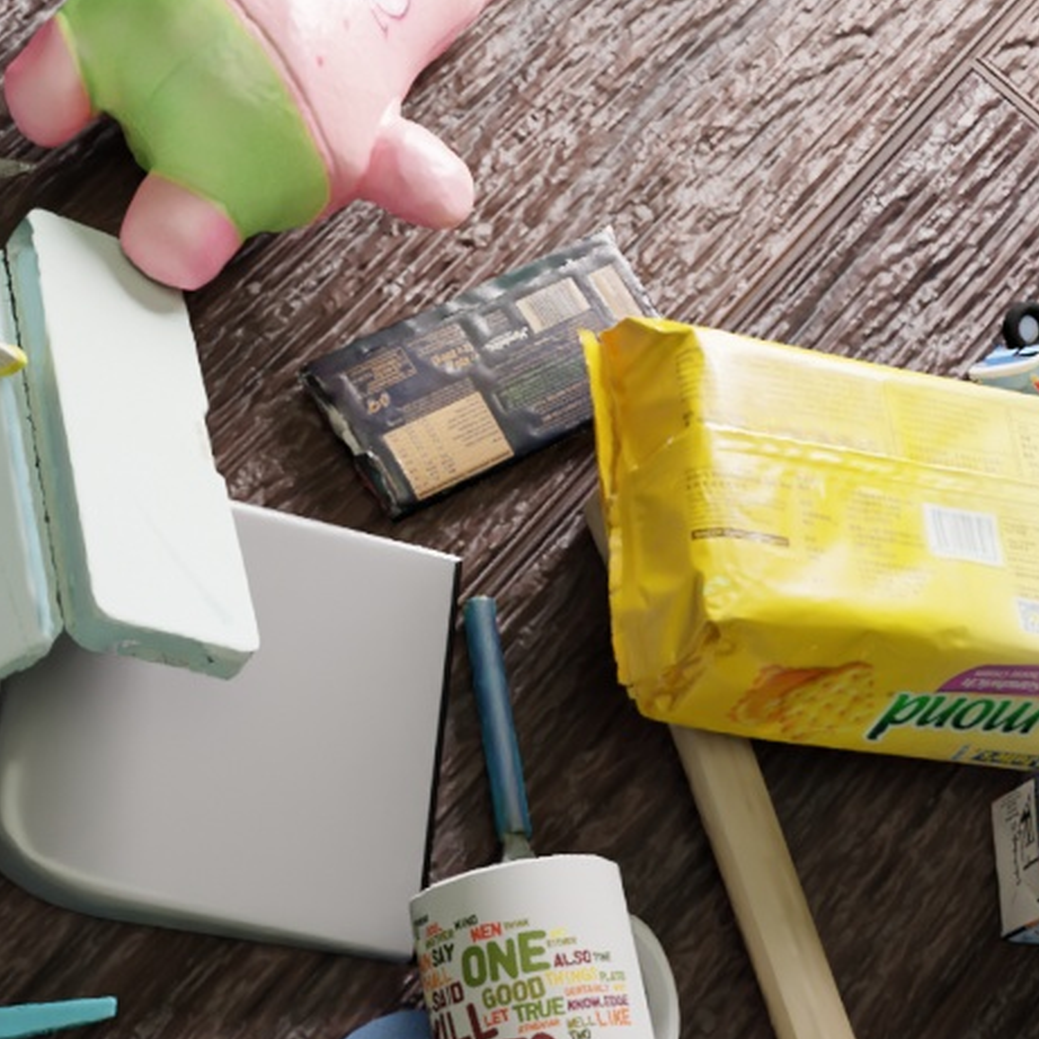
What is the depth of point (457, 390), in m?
0.826
